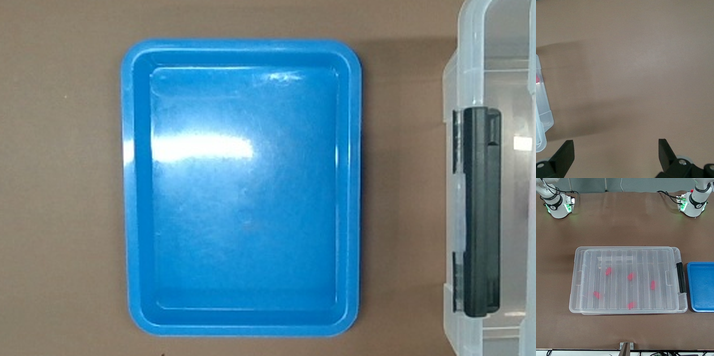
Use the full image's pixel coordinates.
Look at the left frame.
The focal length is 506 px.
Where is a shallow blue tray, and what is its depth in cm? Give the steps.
Pixel: (241, 187)
Edge pixels: (242, 41), (242, 335)
Size in the image = 335 − 41 = 294 px
Physical size ≈ 33.0 cm
Distance from the camera = focal length × physical size / size in the image = 506 × 33.0 / 294 = 56.8 cm
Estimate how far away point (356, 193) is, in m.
0.57
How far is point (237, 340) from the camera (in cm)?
60.9
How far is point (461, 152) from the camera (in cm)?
42.4
